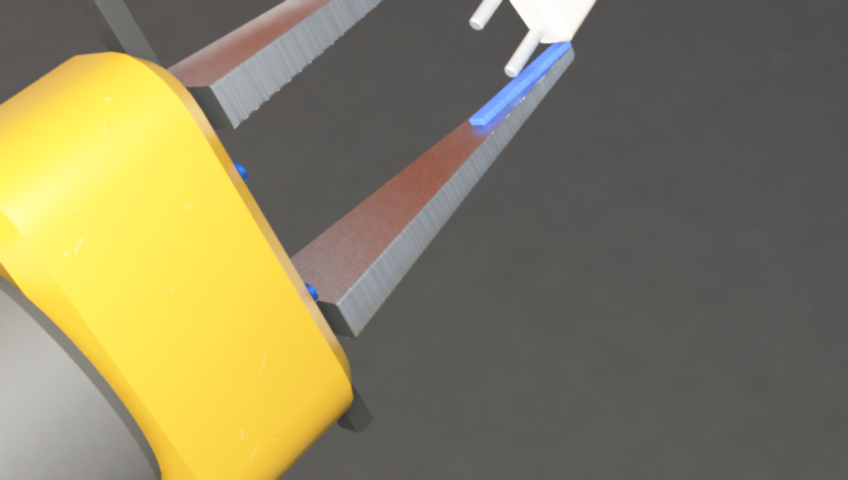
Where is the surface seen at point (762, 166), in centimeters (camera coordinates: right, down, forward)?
(49.9, -10.8, 167.4)

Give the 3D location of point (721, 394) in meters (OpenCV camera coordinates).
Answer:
(0.379, 0.197, 1.448)

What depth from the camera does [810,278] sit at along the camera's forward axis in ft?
5.081

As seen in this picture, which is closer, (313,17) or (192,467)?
(192,467)

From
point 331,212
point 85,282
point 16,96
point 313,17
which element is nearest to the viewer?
point 85,282

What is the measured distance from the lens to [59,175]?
0.217m

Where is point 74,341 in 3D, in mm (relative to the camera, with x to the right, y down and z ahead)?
(-68, 20, 223)

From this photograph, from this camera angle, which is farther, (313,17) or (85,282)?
(313,17)

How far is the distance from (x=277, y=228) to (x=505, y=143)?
1.360 meters

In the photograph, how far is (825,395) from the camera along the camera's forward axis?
1439 millimetres

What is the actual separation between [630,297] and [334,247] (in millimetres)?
1289

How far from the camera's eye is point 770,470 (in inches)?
54.38

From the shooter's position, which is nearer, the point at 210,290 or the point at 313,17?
the point at 210,290

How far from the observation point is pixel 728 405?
1.438 meters

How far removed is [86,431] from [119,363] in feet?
0.059

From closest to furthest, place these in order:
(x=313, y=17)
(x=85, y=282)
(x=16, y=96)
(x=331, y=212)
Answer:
(x=85, y=282) → (x=16, y=96) → (x=313, y=17) → (x=331, y=212)

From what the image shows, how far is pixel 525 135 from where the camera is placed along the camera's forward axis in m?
1.740

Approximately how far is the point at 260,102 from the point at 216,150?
0.067ft

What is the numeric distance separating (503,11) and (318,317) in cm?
171.0

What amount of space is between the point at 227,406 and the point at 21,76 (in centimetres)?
178.6

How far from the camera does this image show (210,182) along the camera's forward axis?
236mm

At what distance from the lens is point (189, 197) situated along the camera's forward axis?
0.233 m

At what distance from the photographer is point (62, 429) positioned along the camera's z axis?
0.686 feet
